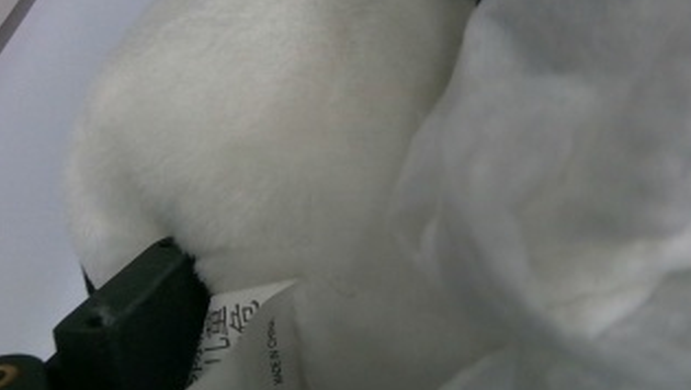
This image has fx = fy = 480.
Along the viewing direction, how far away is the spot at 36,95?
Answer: Its depth is about 23.2cm.
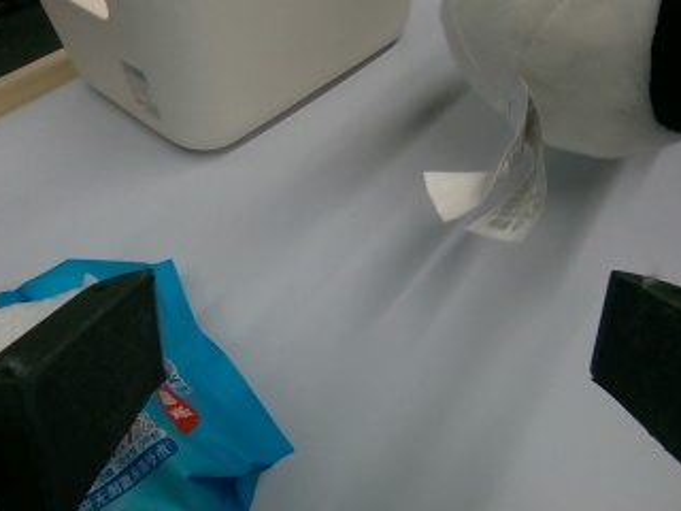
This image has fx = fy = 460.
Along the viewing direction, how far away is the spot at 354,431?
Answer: Its depth is about 20.5cm.
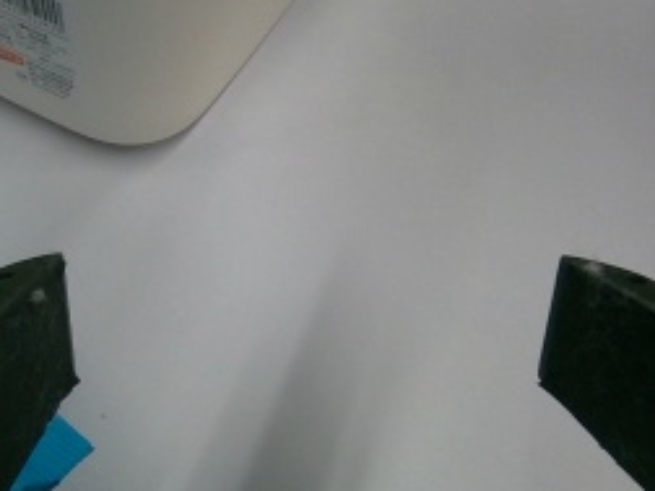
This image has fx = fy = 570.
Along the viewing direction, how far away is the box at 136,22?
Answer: Its depth is about 13.3cm.
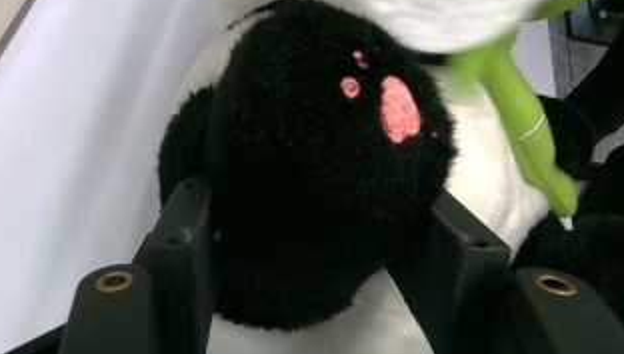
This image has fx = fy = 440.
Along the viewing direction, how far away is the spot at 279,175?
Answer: Its depth is about 8.1cm.
